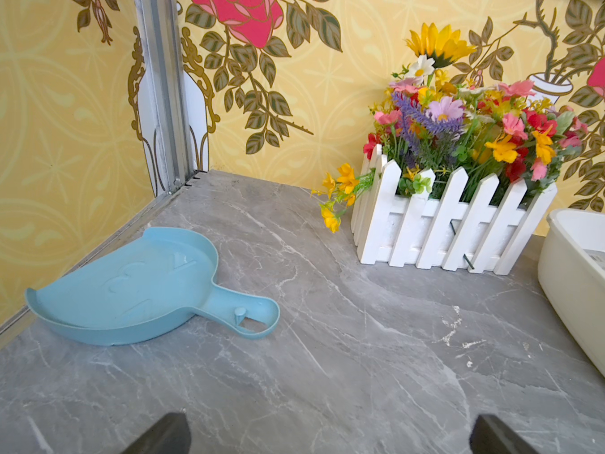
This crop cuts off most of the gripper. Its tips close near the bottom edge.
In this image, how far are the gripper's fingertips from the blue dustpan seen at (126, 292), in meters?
The separation between the fingertips and the blue dustpan seen at (126, 292) measures 0.253 m.

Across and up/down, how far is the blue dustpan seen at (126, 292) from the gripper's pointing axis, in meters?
To center the blue dustpan seen at (126, 292) on the tool axis, the gripper moves 0.180 m left and 0.059 m down.

